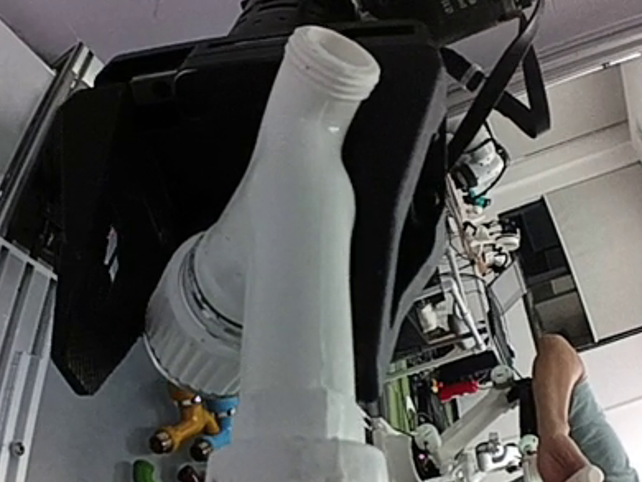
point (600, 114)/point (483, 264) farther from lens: point (600, 114)
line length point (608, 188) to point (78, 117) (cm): 614
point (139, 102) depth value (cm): 15
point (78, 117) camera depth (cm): 13
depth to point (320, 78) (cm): 10
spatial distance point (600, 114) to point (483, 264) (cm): 358
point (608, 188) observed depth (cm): 540
